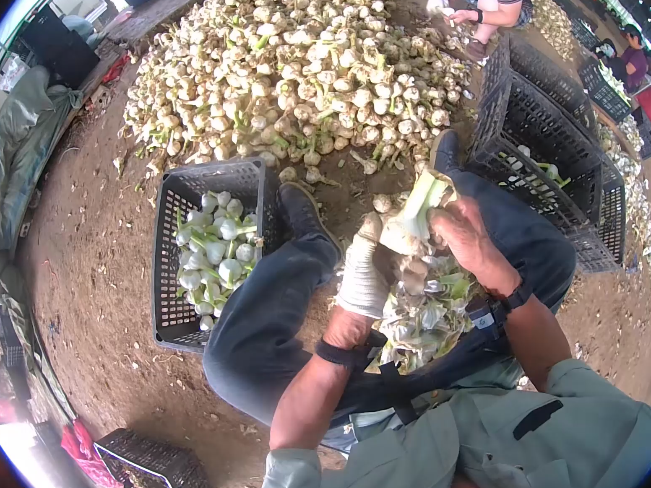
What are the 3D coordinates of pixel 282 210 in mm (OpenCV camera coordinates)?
(-117, -90, 694)

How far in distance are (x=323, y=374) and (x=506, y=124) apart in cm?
103.5

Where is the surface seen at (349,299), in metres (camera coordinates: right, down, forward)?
(0.028, 0.065, 0.297)

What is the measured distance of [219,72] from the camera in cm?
69.4

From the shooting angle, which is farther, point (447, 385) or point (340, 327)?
point (447, 385)

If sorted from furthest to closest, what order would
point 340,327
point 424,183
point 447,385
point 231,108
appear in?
point 231,108 > point 447,385 > point 340,327 > point 424,183

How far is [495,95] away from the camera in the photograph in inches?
23.90

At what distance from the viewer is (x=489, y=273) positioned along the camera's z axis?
0.28 meters

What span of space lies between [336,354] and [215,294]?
0.42 m

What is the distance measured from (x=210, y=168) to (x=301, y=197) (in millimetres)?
249

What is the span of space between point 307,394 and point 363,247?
0.20m

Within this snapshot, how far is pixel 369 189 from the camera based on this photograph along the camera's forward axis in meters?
0.76

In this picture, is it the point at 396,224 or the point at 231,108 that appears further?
the point at 231,108

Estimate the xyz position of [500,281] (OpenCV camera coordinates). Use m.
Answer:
(0.227, 0.052, 0.276)

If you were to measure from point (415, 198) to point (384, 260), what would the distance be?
9.3cm

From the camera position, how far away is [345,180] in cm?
77.2

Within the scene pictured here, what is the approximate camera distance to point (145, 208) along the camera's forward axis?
0.80 m

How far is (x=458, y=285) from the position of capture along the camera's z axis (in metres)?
0.63

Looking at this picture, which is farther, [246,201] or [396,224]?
[246,201]

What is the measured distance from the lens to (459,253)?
0.28 meters

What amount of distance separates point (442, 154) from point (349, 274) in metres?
0.57

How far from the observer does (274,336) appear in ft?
1.19

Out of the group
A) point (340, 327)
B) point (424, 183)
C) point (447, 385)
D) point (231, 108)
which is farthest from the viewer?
point (231, 108)
